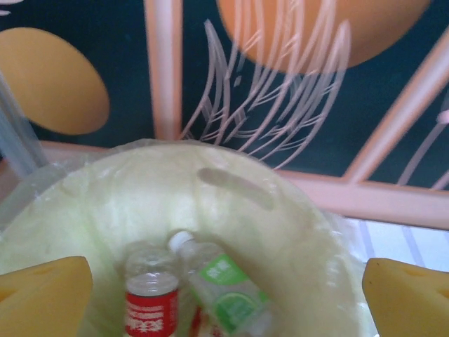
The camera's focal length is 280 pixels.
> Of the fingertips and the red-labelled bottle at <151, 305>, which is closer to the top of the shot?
The fingertips.
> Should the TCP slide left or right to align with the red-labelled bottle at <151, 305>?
Left.
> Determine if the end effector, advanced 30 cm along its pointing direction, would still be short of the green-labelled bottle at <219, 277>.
No.
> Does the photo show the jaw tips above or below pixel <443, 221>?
Below.
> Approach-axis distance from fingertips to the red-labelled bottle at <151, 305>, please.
13.6 cm.
